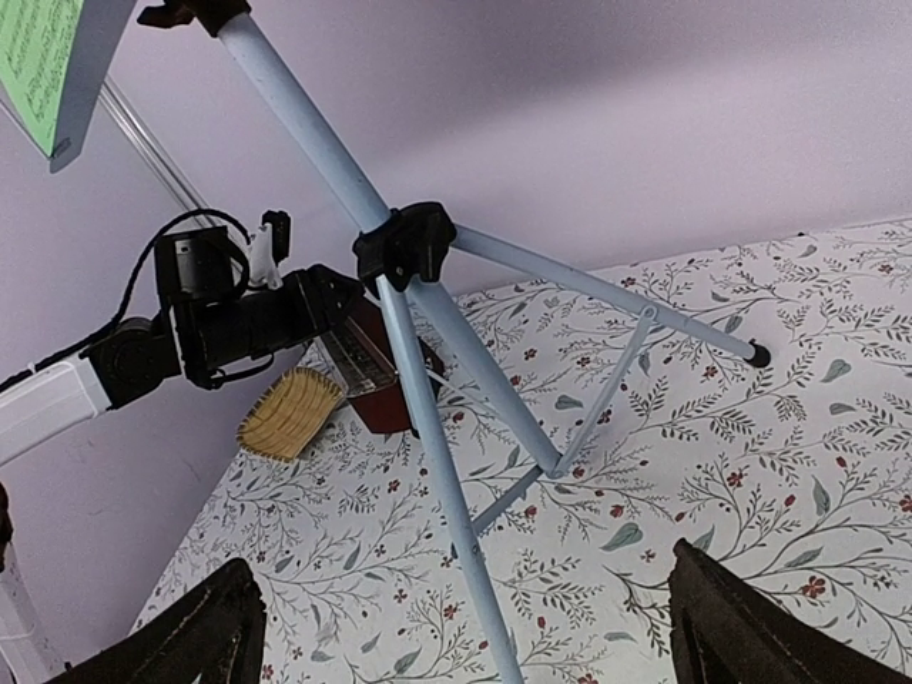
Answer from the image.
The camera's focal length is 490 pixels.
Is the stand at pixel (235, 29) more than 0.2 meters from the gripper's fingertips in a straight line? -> Yes.
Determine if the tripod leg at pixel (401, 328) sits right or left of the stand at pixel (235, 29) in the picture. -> Right.
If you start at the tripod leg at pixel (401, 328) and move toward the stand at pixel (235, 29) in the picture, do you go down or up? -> Up.
